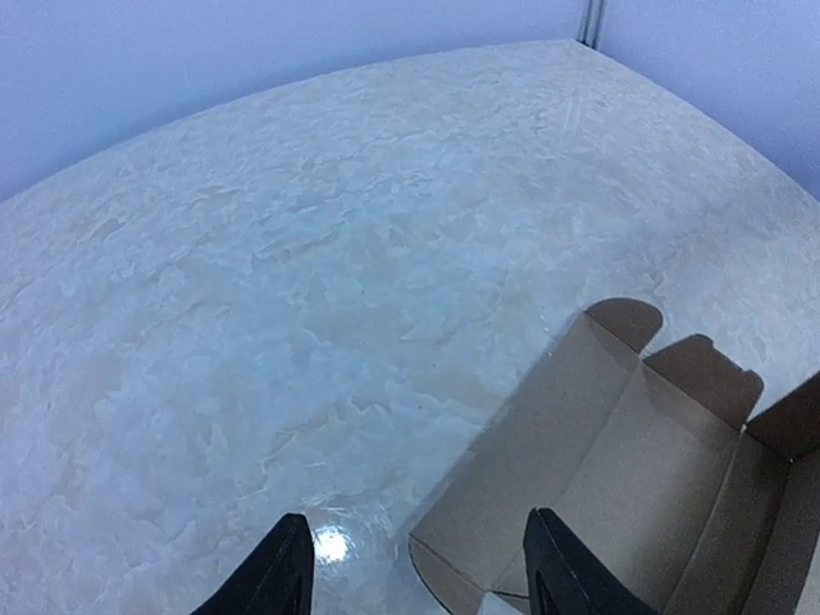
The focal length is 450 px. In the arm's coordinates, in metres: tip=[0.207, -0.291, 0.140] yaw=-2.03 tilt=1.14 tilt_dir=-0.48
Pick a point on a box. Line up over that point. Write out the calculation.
Box: pixel (693, 499)
Where the gripper would land: (402, 580)
Gap right in the picture ≈ 0.171 m
Gap up in the picture ≈ 0.027 m
Picture right, in the arm's axes = (cos(yaw), sin(yaw)) = (cos(-2.03), sin(-2.03)) = (-0.443, -0.896)
Picture up, in the arm's axes = (-sin(yaw), cos(yaw)) = (0.896, -0.443)
Move = gap right × picture right + gap up × picture up = 0.171 × (-0.443, -0.896) + 0.027 × (0.896, -0.443) = (-0.052, -0.165) m
New position = tip + move = (0.207, -0.291) + (-0.052, -0.165) = (0.155, -0.456) m
Distance to move = √((-0.052)² + (-0.165)²) = 0.173 m
Lined up before moving (within 0.02 m)? 0.173 ≥ 0.02, so no
